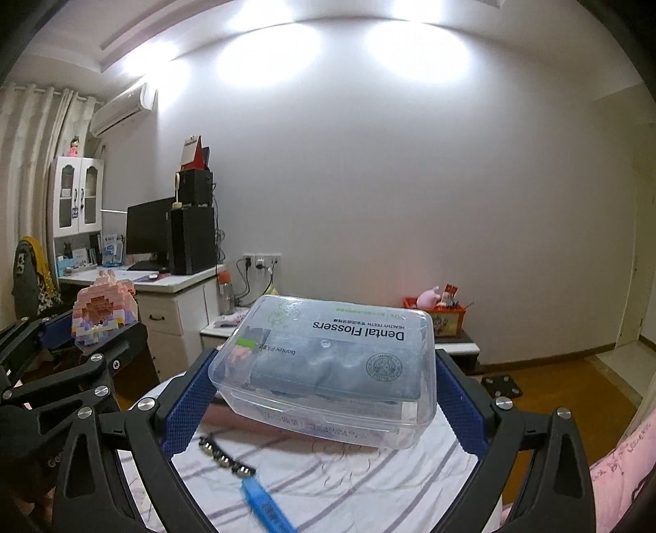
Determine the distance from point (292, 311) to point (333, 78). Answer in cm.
164.1 cm.
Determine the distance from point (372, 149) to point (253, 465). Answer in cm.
144.3 cm.
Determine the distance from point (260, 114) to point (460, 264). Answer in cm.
151.6 cm.
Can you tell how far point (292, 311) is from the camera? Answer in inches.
4.4 in.
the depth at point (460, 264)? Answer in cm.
133.3 cm.
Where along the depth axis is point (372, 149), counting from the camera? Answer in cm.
125.8 cm.
